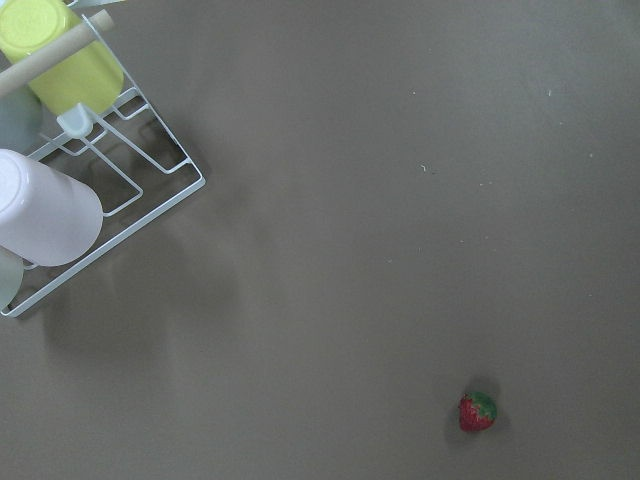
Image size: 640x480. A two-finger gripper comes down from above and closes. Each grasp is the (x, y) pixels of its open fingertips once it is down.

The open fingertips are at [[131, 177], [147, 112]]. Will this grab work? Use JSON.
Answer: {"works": false, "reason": "misses"}

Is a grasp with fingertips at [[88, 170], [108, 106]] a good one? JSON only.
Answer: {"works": true}

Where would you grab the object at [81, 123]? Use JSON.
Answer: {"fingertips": [[64, 154], [118, 113]]}

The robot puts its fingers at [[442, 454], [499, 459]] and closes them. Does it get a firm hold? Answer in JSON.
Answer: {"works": false, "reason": "misses"}

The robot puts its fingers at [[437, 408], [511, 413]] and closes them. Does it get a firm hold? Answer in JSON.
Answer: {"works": true}

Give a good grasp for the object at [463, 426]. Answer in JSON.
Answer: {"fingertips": [[466, 443], [481, 381]]}

